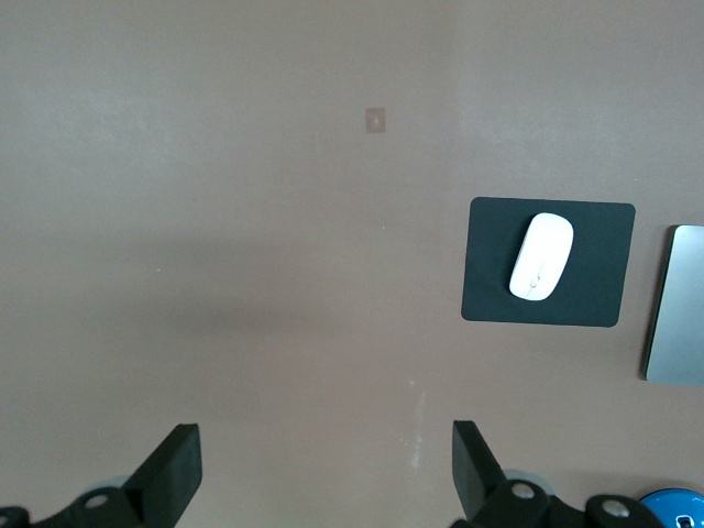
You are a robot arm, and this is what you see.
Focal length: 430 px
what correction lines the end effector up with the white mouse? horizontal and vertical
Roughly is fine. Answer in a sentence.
For the TCP to aim directly at the white mouse, the required in-plane correction is 242mm right and 49mm up.
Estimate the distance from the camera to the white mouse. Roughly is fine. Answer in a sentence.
The estimated depth of the white mouse from the camera is 523mm.
